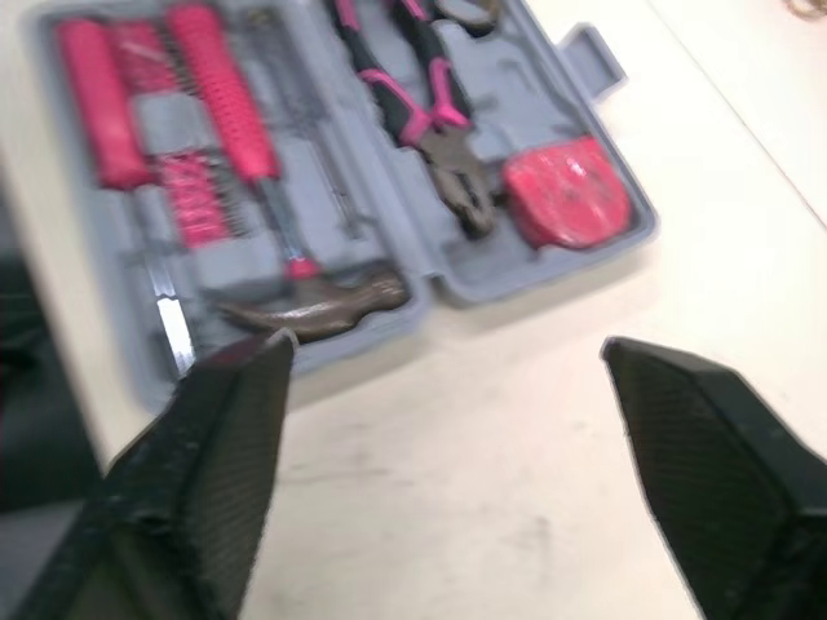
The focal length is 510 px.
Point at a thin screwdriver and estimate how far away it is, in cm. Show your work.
Pixel: (274, 44)
Edges: (296, 128), (326, 113)
Size in the image = sqrt((326 - 296)^2 + (128 - 113)^2) = 34 px
Actual size ≈ 1.6 cm
Distance from the camera = focal length * actual size / size in the image = 510 * 1.6 / 34 = 24.0 cm
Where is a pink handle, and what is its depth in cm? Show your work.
Pixel: (194, 22)
Edges: (204, 101), (244, 83)
Size in the image = sqrt((244 - 204)^2 + (101 - 83)^2) = 44 px
Actual size ≈ 2.0 cm
Distance from the camera = focal length * actual size / size in the image = 510 * 2.0 / 44 = 23.2 cm
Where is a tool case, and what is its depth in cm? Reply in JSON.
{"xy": [533, 89], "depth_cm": 27.8}
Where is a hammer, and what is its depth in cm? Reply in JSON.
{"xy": [328, 310], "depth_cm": 20.1}
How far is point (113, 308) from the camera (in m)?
0.185
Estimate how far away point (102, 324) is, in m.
0.204
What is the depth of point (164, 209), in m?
0.205
